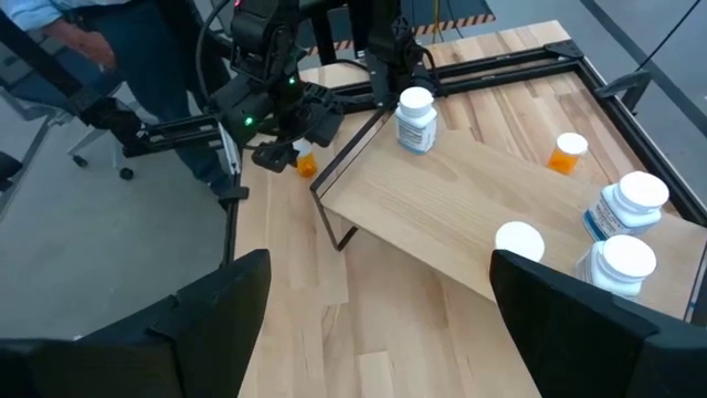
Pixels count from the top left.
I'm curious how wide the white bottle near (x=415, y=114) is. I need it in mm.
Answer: about 50 mm
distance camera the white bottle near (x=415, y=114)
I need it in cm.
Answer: about 44.8 cm
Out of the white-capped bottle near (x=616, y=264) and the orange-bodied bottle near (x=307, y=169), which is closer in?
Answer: the white-capped bottle
